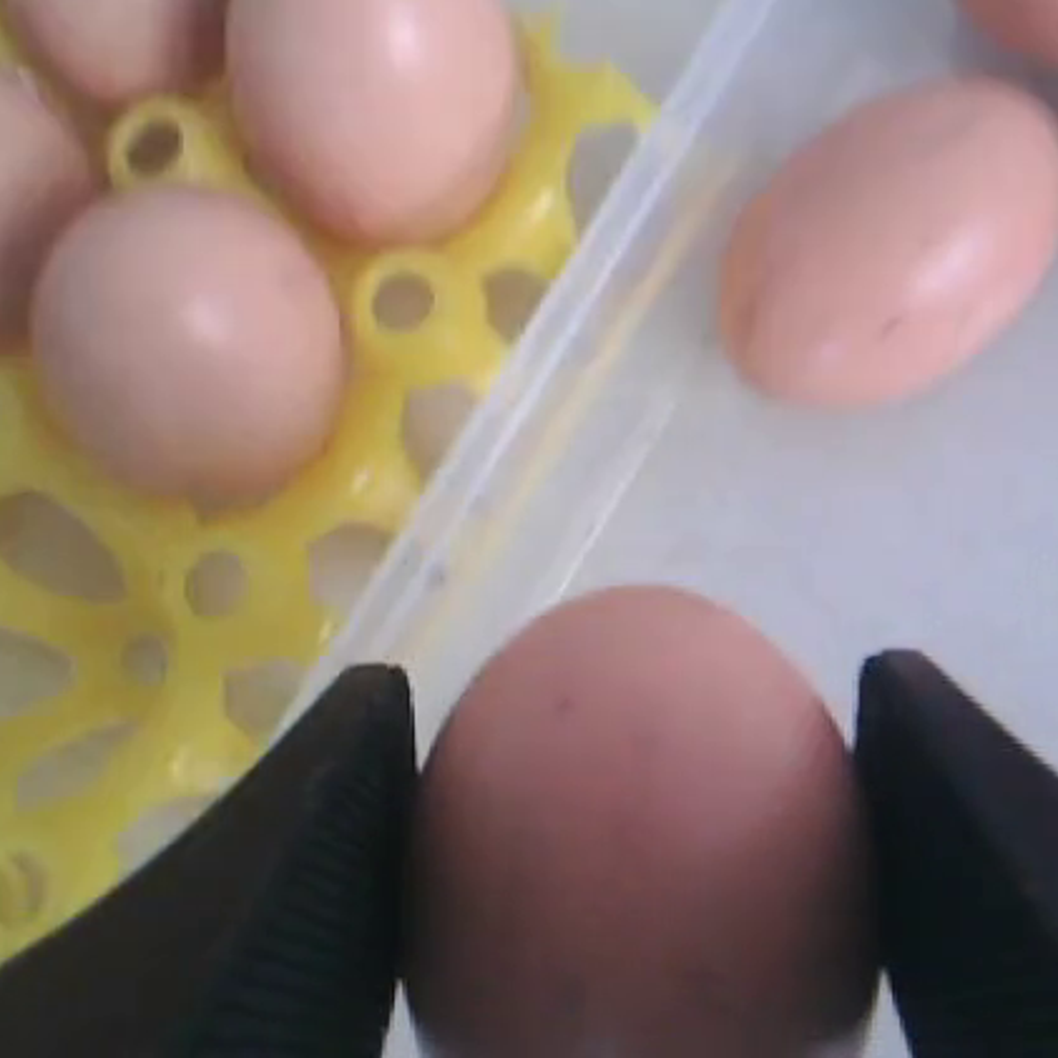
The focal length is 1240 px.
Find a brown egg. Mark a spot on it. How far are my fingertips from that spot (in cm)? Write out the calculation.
Where the fingertips would meet: at (632, 753), depth ≈ 12.0 cm
Brown egg: at (647, 883), depth ≈ 8.9 cm
Ahead = object depth - fingertip depth = 8.9 - 12.0 = -3.1 cm
Right of the fingertips ≈ 0.1 cm
Down from the fingertips ≈ 0.1 cm
Straight-line distance = √(ahead² + right² + down²) = √((-3.1)² + 0.1² + 0.1²) = 3.1 cm
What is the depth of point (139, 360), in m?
0.16
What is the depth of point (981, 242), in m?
0.18
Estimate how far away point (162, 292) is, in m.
0.16
